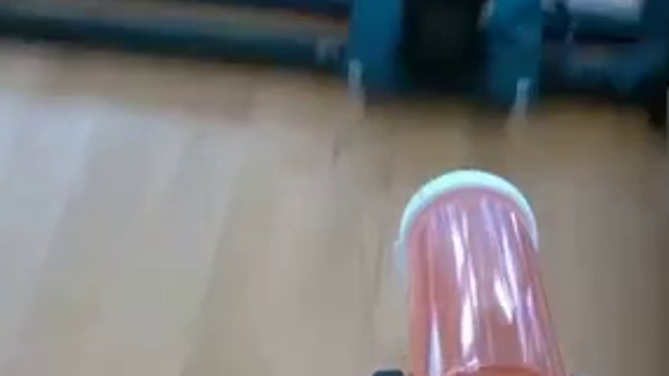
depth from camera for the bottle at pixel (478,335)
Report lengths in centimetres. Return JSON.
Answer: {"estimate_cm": 10.4}
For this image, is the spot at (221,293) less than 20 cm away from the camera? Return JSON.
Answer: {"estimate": false}
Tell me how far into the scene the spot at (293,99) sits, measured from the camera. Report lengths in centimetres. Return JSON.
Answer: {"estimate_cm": 50.8}
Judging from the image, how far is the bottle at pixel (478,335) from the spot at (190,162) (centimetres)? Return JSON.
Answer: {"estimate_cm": 39.4}
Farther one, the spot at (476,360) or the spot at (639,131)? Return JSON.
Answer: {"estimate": "spot at (639,131)"}
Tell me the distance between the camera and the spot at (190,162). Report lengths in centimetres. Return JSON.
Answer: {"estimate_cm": 48.2}
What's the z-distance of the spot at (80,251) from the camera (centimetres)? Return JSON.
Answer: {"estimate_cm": 44.9}
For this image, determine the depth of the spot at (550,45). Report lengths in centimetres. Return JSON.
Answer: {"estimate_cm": 49.8}
